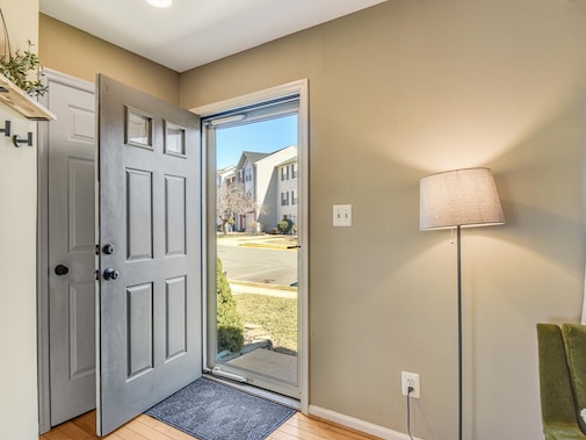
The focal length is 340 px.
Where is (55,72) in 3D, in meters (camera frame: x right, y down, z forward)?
(-1.38, -0.85, 1.85)

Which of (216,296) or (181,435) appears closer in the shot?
(181,435)

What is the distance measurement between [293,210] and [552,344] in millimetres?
1483

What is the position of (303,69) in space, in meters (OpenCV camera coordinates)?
(0.06, -0.95, 2.16)

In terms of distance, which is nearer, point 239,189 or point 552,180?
point 552,180

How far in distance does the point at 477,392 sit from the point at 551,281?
24.5 inches

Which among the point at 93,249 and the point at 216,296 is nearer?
the point at 93,249

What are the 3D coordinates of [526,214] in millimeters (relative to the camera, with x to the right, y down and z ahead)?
(1032, -25, 1623)

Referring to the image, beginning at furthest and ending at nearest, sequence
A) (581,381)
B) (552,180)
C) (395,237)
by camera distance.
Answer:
(395,237), (552,180), (581,381)

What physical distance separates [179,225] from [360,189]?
1267 millimetres

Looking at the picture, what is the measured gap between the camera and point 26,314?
52.7 inches

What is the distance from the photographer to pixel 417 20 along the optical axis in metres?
1.85

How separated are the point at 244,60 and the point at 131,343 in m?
2.00

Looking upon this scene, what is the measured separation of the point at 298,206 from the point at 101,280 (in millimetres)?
1239

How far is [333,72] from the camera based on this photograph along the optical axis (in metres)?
2.06

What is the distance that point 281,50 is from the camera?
2.22 meters

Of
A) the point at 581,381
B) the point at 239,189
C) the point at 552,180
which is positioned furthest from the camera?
the point at 239,189

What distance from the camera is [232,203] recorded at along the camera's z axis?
262 cm

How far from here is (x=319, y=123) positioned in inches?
82.7

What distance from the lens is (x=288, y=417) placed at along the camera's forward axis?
207 centimetres

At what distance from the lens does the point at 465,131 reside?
174 centimetres

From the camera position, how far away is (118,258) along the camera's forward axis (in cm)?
188

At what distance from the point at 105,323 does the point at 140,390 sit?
53cm
